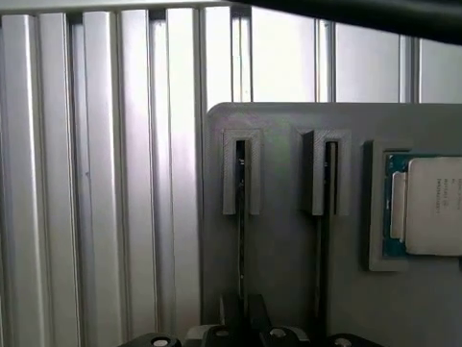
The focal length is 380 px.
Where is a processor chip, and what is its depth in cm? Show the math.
Pixel: (445, 210)
Endpoints: (445, 256), (447, 157)
Size in the image = sqrt((447 - 445)**2 + (256 - 157)**2) = 99 px
Physical size ~ 4.2 cm
Depth = focal length * physical size / size in the image = 380 * 4.2 / 99 = 16.1 cm
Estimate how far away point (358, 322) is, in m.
0.178
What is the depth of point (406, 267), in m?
0.165
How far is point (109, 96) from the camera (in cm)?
18.3
